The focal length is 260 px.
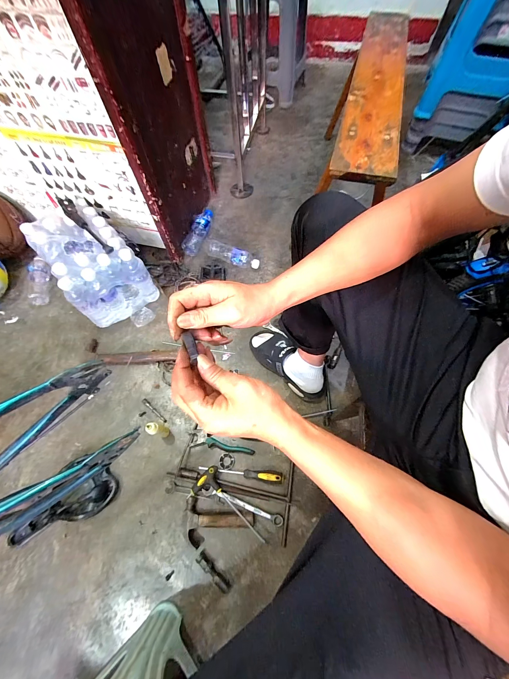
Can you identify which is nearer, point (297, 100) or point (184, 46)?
point (184, 46)

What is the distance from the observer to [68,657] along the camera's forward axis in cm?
54.5

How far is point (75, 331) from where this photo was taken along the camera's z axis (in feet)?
2.89

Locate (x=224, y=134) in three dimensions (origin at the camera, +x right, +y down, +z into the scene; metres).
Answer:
(-0.165, -1.128, 1.410)

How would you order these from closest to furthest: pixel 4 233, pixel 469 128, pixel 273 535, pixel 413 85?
pixel 273 535, pixel 4 233, pixel 469 128, pixel 413 85

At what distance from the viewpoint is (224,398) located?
0.27 metres

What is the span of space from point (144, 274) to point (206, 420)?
2.311 feet

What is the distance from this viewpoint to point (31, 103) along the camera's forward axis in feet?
2.08

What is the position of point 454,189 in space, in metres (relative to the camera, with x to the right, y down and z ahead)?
(0.222, -0.167, 0.285)

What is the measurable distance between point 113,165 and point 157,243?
303 mm

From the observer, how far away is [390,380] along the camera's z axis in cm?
38.0

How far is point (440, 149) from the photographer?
121.3 cm

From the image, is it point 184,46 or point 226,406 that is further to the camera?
point 184,46

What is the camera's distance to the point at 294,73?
1.48 metres

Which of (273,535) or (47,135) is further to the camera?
(47,135)

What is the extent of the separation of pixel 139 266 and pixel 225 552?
0.82 metres

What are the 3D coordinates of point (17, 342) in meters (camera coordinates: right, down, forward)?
(-0.799, 0.012, 0.863)

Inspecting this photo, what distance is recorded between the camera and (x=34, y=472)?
70.6 cm

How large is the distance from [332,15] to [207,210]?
1.57 m

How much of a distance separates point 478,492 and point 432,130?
60.62 inches

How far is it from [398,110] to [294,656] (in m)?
1.14

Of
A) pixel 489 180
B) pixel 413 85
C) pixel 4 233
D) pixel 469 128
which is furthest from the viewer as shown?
pixel 413 85

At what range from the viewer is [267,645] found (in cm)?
33.2
